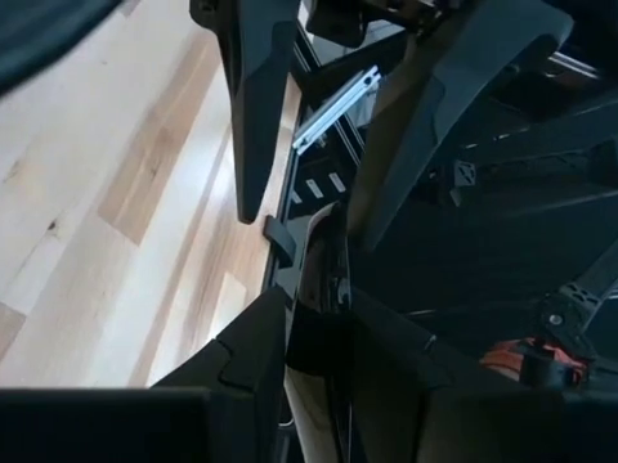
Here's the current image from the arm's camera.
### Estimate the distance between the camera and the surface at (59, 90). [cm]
24.3

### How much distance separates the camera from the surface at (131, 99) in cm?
29.6

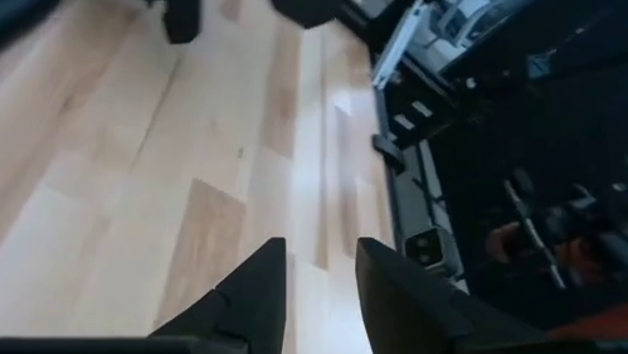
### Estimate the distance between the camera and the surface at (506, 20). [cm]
294.9

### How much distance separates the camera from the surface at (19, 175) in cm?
21.4

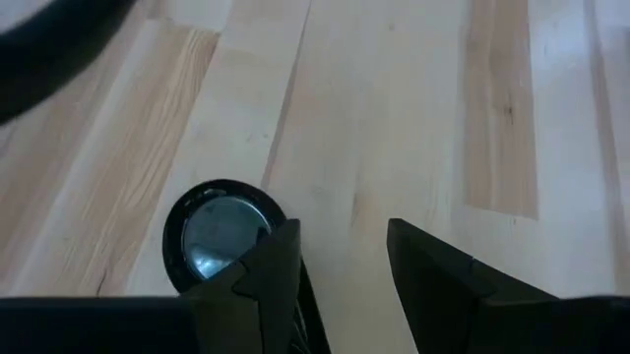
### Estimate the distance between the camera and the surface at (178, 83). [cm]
16.6

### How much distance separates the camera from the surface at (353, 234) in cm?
14.4

